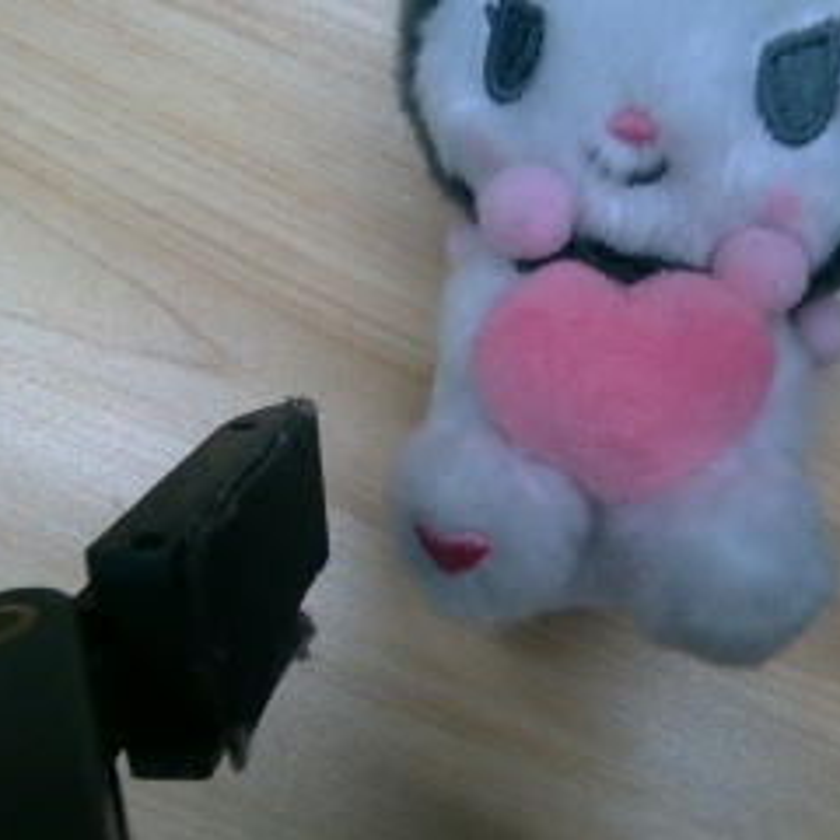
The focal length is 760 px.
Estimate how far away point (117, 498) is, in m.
0.12
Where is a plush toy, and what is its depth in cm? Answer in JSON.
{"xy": [698, 152], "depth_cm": 7.6}
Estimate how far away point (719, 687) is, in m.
0.13
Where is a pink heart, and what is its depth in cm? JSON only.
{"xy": [621, 369], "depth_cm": 7.5}
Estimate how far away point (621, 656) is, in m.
0.13
